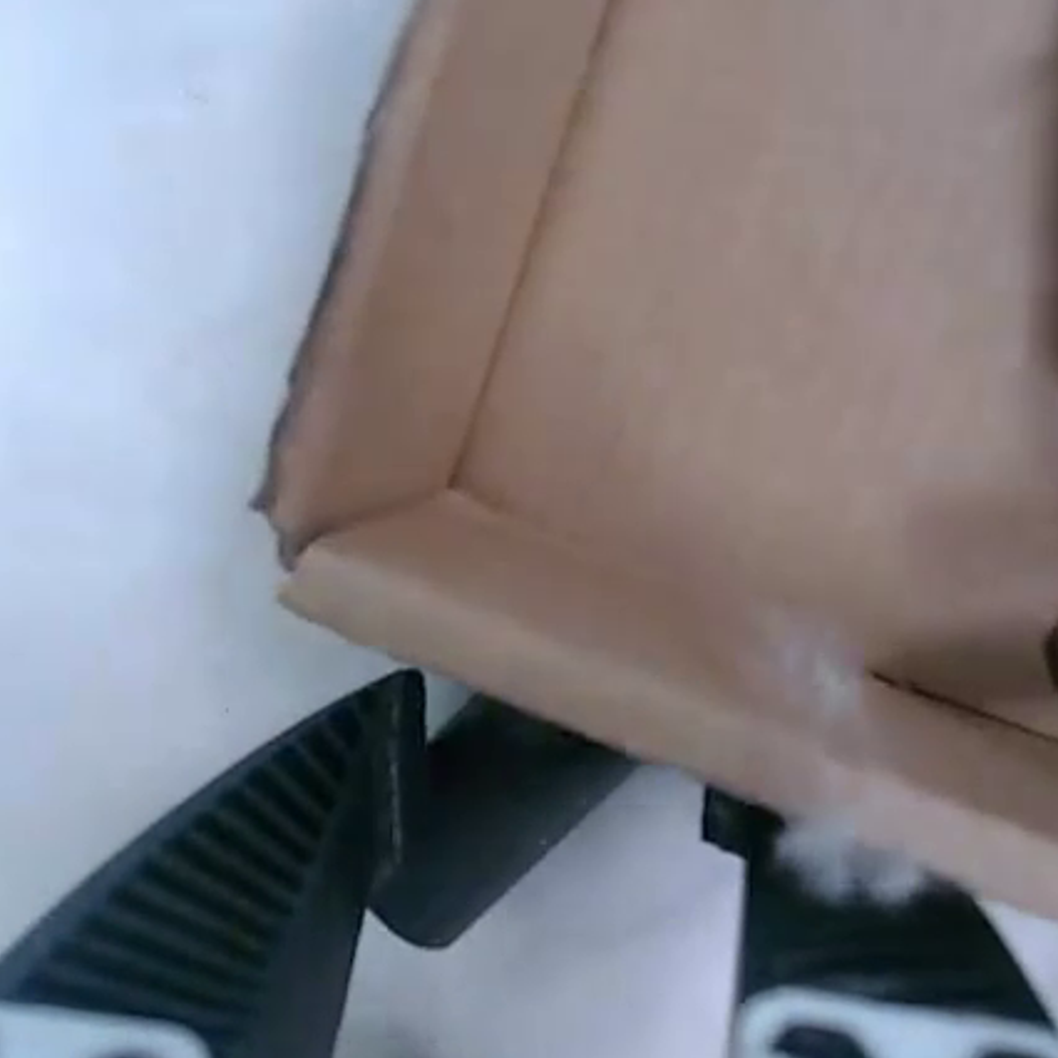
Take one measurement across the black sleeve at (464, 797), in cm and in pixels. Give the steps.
Real size: about 1.7 cm
Opposite edges: (425, 758), (532, 865)
Size in the image = sqrt((532 - 425)^2 + (865 - 758)^2) = 151 px
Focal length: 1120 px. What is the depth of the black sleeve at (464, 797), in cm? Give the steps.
Distance = focal length * real size / size in the image = 1120 * 1.7 / 151 = 12.6 cm
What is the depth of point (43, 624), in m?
0.142
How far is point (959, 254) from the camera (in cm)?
11.5
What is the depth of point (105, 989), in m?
0.081
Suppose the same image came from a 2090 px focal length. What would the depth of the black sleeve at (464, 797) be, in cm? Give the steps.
Distance = focal length * real size / size in the image = 2090 * 1.7 / 151 = 23.5 cm
